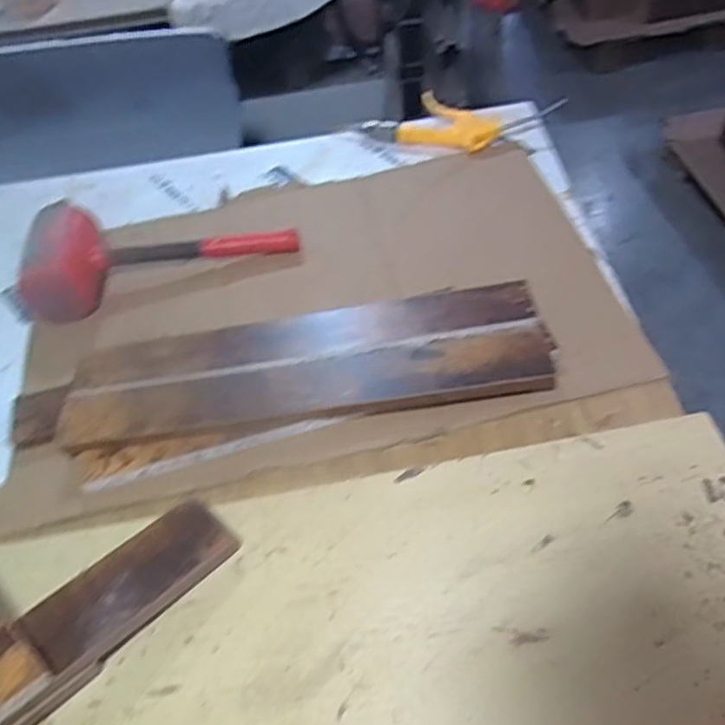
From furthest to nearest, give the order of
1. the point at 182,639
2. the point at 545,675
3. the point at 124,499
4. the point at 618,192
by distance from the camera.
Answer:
the point at 618,192 > the point at 124,499 > the point at 182,639 > the point at 545,675

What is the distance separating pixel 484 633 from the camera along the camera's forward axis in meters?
0.472

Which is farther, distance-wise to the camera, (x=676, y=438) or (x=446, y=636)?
(x=676, y=438)

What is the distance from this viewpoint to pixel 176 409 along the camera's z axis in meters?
0.630

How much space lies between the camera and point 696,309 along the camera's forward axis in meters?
1.879

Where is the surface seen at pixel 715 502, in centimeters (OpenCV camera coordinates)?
(29.0, 11.5, 51.5)

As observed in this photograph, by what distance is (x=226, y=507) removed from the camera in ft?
1.897

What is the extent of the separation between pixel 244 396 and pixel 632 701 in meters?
0.412

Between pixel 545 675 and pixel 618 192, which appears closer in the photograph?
pixel 545 675

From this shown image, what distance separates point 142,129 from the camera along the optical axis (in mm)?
1545

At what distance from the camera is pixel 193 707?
469 mm

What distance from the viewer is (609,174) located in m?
2.487

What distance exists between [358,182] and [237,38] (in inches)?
26.66

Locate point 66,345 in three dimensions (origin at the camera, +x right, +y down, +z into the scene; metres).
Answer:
(-0.322, -0.015, 0.748)

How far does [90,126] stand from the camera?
5.021ft

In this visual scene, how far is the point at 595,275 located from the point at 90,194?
695mm

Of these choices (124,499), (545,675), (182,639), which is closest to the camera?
(545,675)

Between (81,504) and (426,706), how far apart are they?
14.13 inches

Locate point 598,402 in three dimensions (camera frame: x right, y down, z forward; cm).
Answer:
(22.3, 3.9, 60.7)

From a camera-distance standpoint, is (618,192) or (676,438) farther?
(618,192)

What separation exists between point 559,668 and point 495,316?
0.338 metres

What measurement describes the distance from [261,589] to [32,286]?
1.430 feet

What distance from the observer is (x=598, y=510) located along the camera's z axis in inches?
20.59
